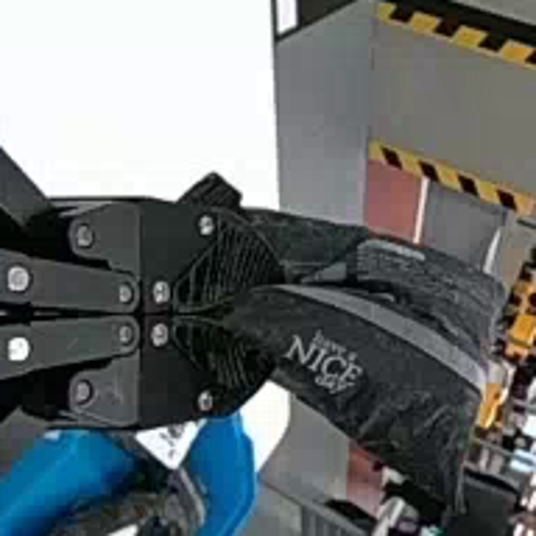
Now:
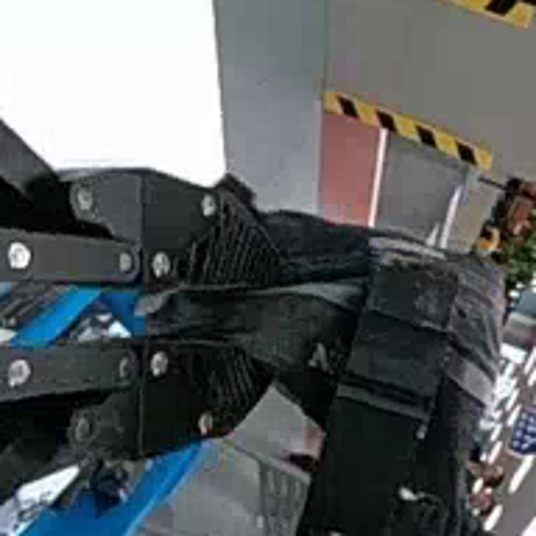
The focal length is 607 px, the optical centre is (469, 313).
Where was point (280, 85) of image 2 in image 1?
[327, 138]
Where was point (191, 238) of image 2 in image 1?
moved
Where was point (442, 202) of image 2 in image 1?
[482, 244]
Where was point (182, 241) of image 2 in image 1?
moved
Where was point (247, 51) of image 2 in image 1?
[297, 108]
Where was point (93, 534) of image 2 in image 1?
out of view
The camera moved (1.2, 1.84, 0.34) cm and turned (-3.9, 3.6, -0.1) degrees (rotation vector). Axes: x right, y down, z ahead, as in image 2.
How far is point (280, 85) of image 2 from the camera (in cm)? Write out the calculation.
In image 1: (327, 138)
Lens distortion: small
Corrected for the turn = (327, 138) rotated by (3.9, -3.6, 0.1) degrees = (283, 89)
Disparity in y = 89 - 85 = 4 px, too small to triangulate
Depth by eye ≈ 225.8 cm
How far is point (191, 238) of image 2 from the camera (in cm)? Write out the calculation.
In image 1: it moved, so can't triangulate
Depth by eye ≈ 16.3 cm
